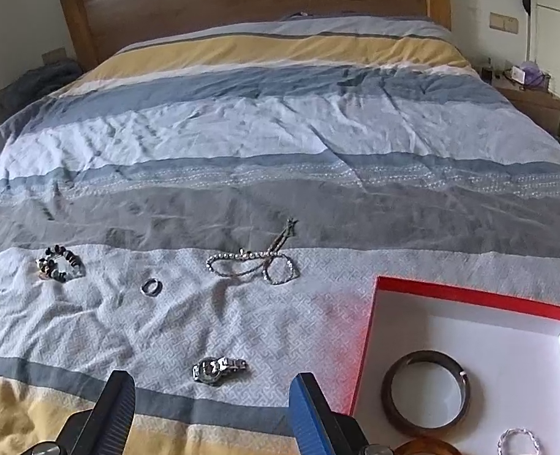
Query: i need the depth for the spot at column 418, row 201
Result: approx. 472 mm
Query: How far into the scene is the spot at column 392, row 49, counting from the camera?
Result: approx. 1217 mm
Query: Tell me the distance from the viewpoint to the spot at column 195, row 81.
Result: approx. 1092 mm
Query: How distant is the spot at column 158, row 82 from the spot at column 215, row 367?
Result: approx. 1110 mm
Query: Please report the distance between the lens and the spot at column 206, row 13.
Result: approx. 1545 mm
